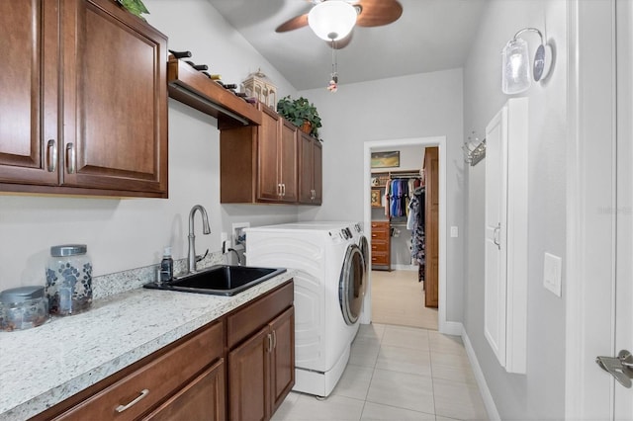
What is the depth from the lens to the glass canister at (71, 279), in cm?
115.3
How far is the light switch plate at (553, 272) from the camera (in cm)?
105.9
